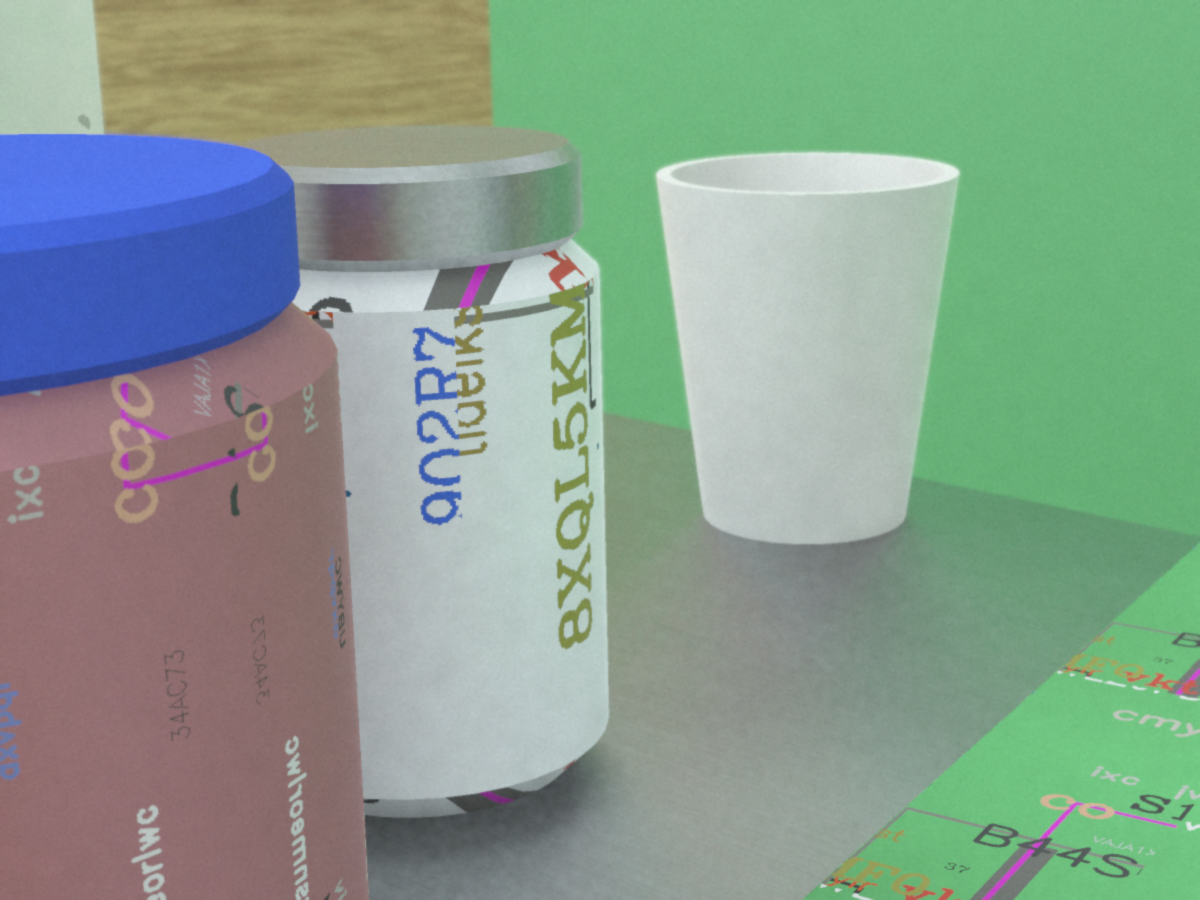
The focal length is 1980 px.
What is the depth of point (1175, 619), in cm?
34.5
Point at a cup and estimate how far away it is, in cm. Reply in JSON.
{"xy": [806, 333], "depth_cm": 41.7}
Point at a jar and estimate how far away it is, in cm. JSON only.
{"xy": [462, 450], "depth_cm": 29.0}
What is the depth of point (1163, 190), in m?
0.796
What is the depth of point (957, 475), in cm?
89.3
